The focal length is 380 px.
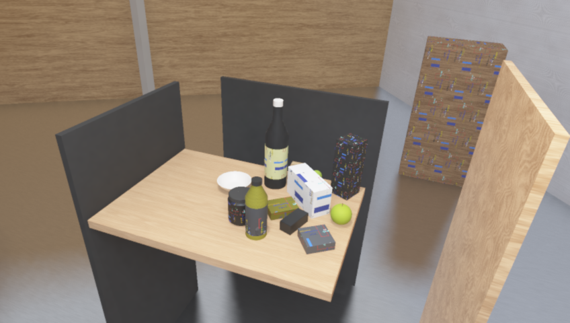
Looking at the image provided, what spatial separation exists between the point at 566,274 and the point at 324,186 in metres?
1.842

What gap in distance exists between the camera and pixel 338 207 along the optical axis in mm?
1089

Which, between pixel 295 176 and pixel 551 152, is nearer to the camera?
pixel 551 152

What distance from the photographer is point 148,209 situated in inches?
44.65

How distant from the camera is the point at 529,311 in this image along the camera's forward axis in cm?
186.1

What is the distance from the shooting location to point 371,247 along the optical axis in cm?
222.8

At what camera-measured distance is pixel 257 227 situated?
101.2 centimetres

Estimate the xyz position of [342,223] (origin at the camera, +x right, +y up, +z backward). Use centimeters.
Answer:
(16.7, -18.0, -108.9)

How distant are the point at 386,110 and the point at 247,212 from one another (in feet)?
2.565

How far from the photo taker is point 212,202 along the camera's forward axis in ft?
3.879

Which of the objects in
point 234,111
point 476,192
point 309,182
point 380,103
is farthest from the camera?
point 234,111

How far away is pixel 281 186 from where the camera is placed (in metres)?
1.265

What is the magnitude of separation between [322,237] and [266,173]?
331 mm

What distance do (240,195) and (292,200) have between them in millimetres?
185

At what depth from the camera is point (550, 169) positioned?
0.590 metres

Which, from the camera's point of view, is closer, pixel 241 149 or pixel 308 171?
pixel 308 171

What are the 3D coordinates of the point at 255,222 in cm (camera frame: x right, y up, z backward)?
(-8.0, -16.3, -100.3)

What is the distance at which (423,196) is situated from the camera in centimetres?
273.5

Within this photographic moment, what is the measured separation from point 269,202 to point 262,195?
0.170m

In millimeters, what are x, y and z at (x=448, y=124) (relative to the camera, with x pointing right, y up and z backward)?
(1178, 264, -2703)

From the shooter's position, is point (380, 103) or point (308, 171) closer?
point (308, 171)

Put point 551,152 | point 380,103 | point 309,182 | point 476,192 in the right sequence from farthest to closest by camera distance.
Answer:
point 380,103, point 309,182, point 476,192, point 551,152

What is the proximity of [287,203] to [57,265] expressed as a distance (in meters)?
1.538
